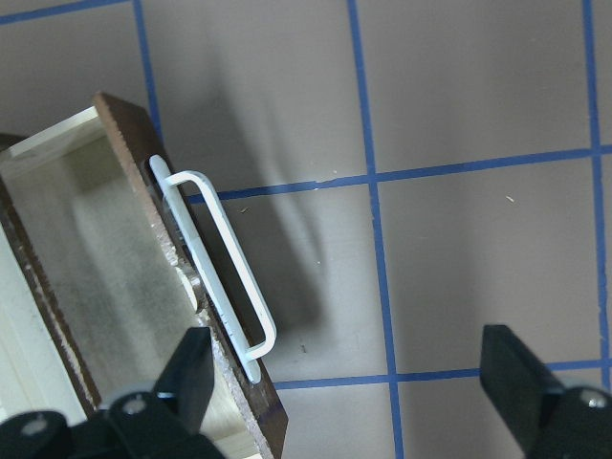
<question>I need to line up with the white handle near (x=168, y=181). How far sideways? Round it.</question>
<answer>13 centimetres left</answer>
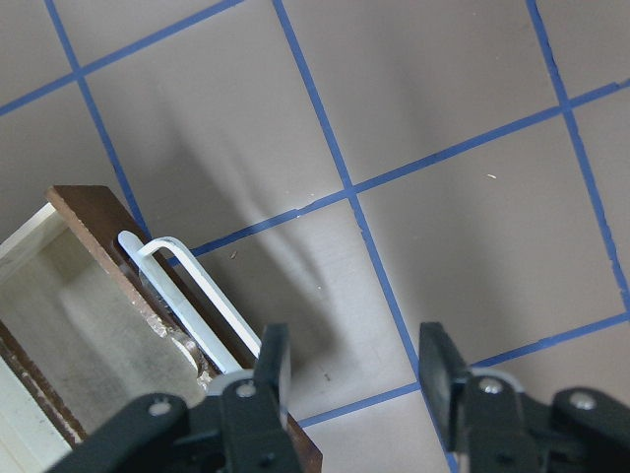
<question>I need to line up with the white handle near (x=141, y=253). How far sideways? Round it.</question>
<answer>16 centimetres left</answer>
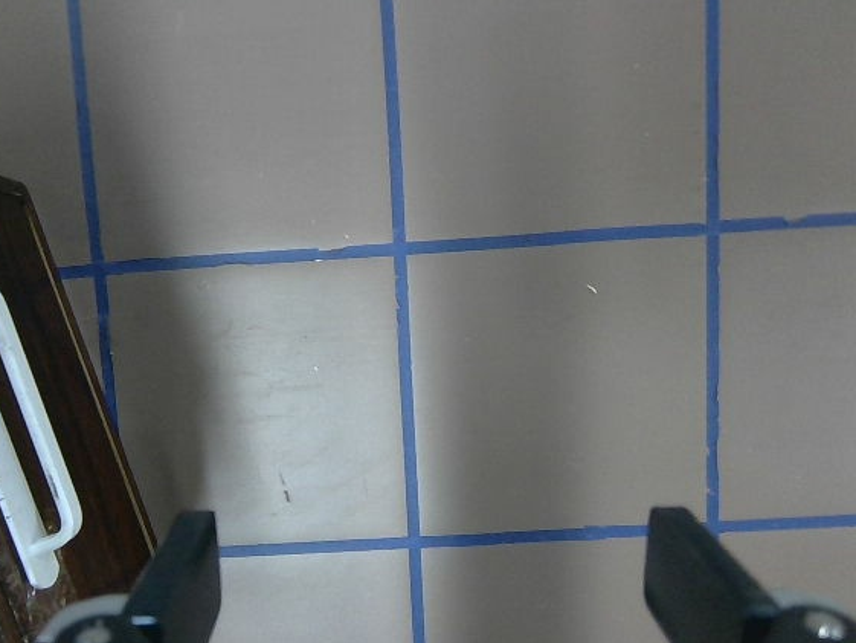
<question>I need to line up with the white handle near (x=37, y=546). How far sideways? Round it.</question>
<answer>21 centimetres left</answer>
